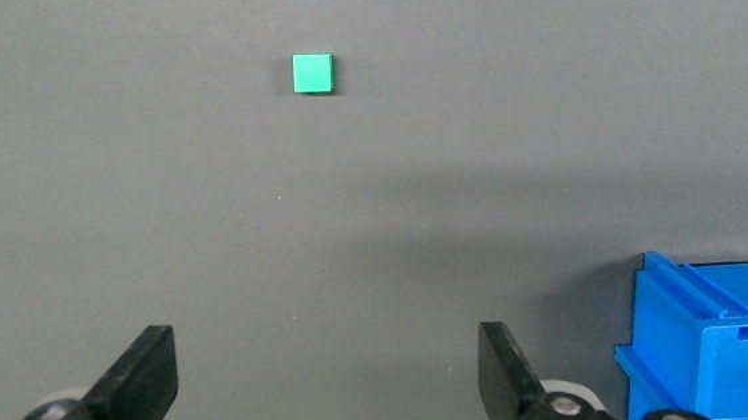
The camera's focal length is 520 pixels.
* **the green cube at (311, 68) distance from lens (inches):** 19.7
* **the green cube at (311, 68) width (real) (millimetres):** 38
